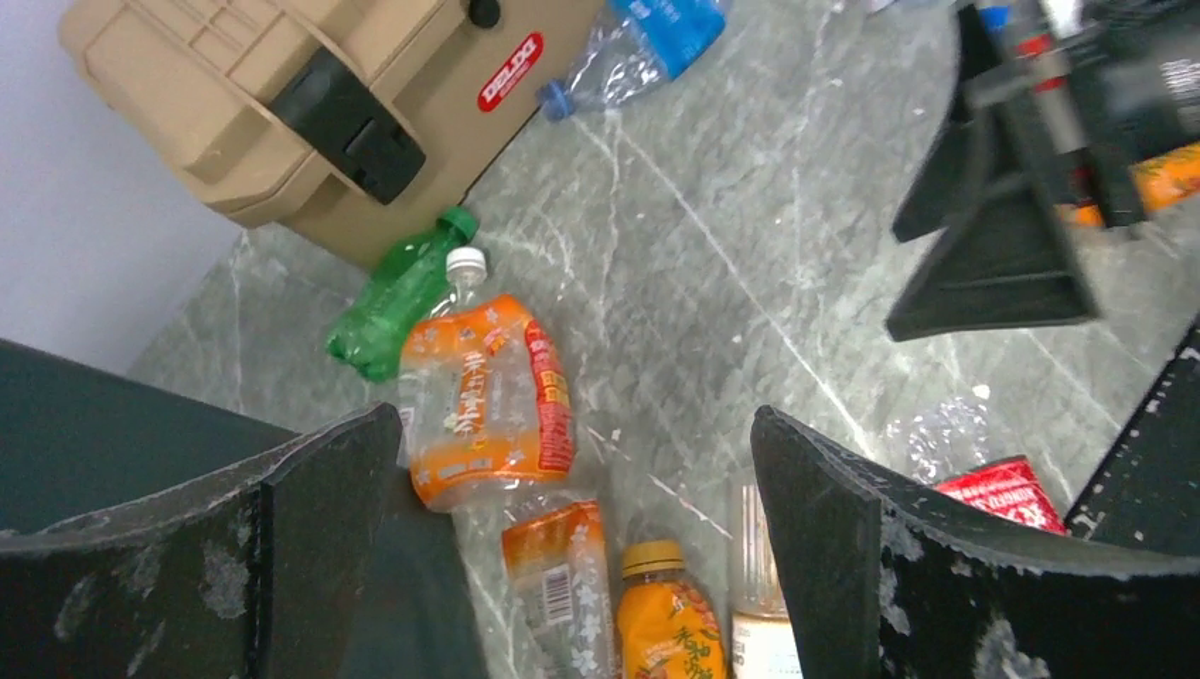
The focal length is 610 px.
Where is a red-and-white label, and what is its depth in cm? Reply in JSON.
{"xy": [527, 53], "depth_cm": 49.1}
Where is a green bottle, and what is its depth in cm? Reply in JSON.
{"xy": [406, 289], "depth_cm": 48.2}
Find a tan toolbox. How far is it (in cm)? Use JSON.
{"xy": [327, 112], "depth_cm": 36.6}
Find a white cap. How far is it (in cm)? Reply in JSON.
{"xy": [464, 258], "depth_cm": 47.4}
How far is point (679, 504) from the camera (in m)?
0.421
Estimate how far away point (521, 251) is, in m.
0.519
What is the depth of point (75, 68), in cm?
42.8
